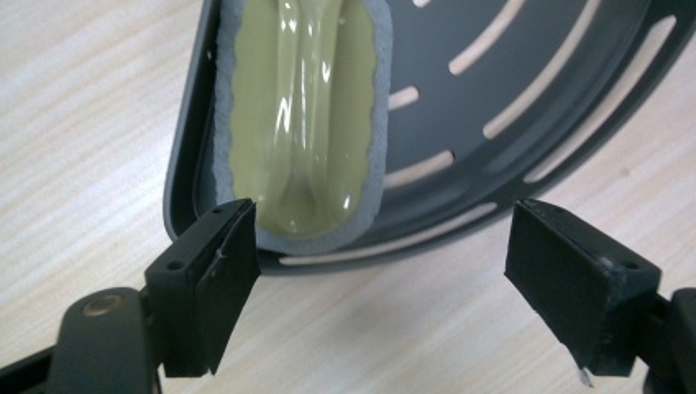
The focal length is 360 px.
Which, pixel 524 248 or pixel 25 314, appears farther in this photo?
pixel 25 314

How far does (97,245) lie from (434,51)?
0.204 metres

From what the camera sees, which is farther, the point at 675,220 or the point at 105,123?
the point at 675,220

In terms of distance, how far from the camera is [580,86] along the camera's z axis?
0.669 feet

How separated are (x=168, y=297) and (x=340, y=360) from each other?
0.537 ft

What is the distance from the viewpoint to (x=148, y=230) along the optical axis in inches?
7.25

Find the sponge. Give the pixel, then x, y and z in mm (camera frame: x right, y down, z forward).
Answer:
(299, 115), at (-20, -33, 145)

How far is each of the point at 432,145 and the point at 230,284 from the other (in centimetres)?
14.6

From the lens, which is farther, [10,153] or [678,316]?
[10,153]

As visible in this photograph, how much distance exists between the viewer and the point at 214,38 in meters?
0.157

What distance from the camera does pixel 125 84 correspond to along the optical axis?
175mm

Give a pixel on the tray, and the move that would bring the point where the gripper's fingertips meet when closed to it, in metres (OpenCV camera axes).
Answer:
(527, 91), offset (0.093, -0.068, 0.088)

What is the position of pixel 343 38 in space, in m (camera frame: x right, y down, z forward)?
(-0.002, -0.067, 0.151)

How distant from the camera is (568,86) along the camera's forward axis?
0.204 meters

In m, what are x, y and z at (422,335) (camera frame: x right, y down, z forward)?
(0.044, 0.082, 0.211)

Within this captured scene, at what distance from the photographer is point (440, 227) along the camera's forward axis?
0.203 metres

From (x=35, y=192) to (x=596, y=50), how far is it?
31.0 centimetres

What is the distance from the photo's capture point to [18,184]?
17.3cm

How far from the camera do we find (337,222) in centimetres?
16.1
